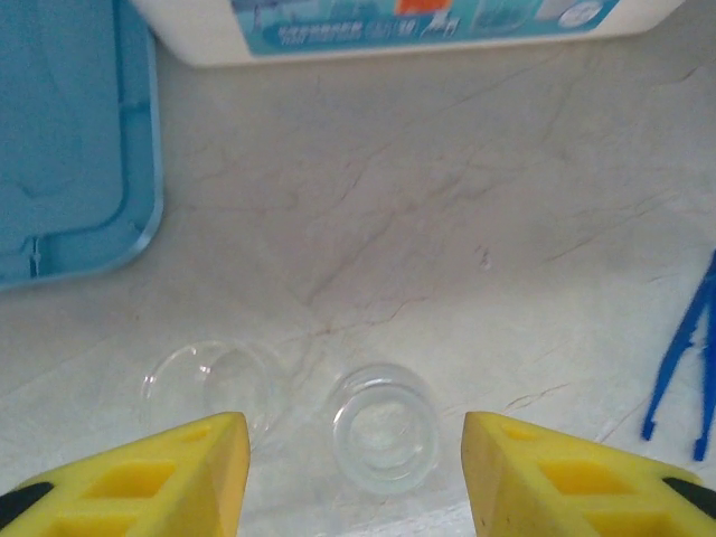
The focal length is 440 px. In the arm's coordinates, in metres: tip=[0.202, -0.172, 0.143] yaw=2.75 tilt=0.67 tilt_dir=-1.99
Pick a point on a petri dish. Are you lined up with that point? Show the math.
Petri dish: pixel (384, 420)
Where the gripper would land, going straight down: (348, 396)
Gap right in the image: about 0.018 m
Gap up in the image: about -0.011 m
Image right, in the arm's axes = (cos(yaw), sin(yaw)) = (cos(2.75), sin(2.75)) = (-0.924, 0.382)
Image up, in the arm's axes = (-sin(yaw), cos(yaw)) = (-0.382, -0.924)
Move = gap right * image right + gap up * image up = 0.018 * (-0.924, 0.382) + (-0.011) * (-0.382, -0.924) = (-0.012, 0.017) m
Goal = tip + move = (0.202, -0.172) + (-0.012, 0.017) = (0.190, -0.155) m
Distance to move = sqrt((-0.012)^2 + 0.017^2) = 0.021 m
Lined up (within 0.02 m)? 0.021 >= 0.02, so no
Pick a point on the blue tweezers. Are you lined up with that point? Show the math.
Blue tweezers: pixel (705, 299)
Where the gripper would land, going straight down: (348, 396)
Gap right in the image: about 0.181 m
Gap up in the image: about 0.046 m
Image right, in the arm's axes = (cos(yaw), sin(yaw)) = (cos(2.75), sin(2.75)) = (-0.924, 0.382)
Image up, in the arm's axes = (-sin(yaw), cos(yaw)) = (-0.382, -0.924)
Move = gap right * image right + gap up * image up = 0.181 * (-0.924, 0.382) + 0.046 * (-0.382, -0.924) = (-0.185, 0.027) m
Goal = tip + move = (0.202, -0.172) + (-0.185, 0.027) = (0.017, -0.145) m
Distance to move = sqrt((-0.185)^2 + 0.027^2) = 0.187 m
Lined up (within 0.02 m)? 0.187 >= 0.02, so no
